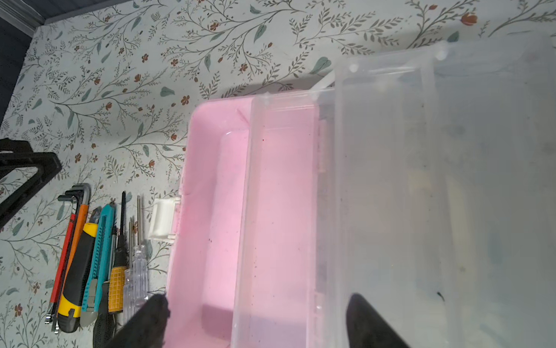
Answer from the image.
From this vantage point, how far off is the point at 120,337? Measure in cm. About 7.0 cm
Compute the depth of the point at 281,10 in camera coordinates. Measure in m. About 0.391 m
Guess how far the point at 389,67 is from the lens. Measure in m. About 0.181 m
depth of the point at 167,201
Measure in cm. About 30.8 cm
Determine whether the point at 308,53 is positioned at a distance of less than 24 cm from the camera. No
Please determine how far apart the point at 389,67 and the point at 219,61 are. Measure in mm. About 299 mm
